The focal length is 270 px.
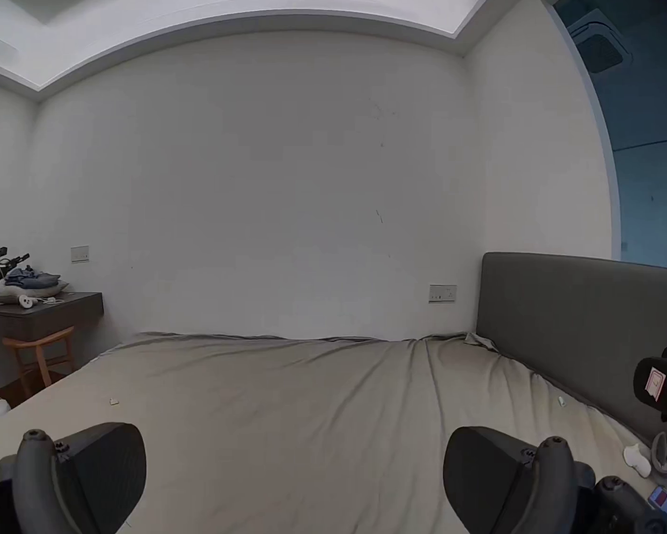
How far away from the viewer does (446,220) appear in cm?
143.1

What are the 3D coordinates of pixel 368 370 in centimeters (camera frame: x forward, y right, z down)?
(101.2, 14.7, 40.9)

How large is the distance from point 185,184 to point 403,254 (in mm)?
1226

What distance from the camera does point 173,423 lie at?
55.0cm

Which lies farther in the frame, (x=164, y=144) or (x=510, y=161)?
(x=510, y=161)

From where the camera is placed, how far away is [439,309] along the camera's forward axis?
1461 mm

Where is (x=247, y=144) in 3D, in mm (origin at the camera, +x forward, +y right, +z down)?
(1285, -434, -661)

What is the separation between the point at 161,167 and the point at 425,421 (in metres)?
1.677

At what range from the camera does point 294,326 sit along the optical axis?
136.7 cm

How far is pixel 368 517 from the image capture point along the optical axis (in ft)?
1.108

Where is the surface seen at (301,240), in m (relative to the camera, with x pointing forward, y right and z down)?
(1.349, -0.158, -0.137)

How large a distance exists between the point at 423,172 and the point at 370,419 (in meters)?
1.258

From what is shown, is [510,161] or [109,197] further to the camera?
[510,161]

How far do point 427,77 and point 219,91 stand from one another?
123.3 centimetres

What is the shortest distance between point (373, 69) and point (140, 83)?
4.744ft

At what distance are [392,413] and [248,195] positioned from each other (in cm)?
117.2

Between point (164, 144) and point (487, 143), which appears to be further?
point (487, 143)

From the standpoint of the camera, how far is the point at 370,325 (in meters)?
1.416

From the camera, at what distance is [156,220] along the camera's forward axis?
1.247 meters

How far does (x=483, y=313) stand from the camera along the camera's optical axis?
140.4 centimetres

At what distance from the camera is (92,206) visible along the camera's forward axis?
1.174 meters
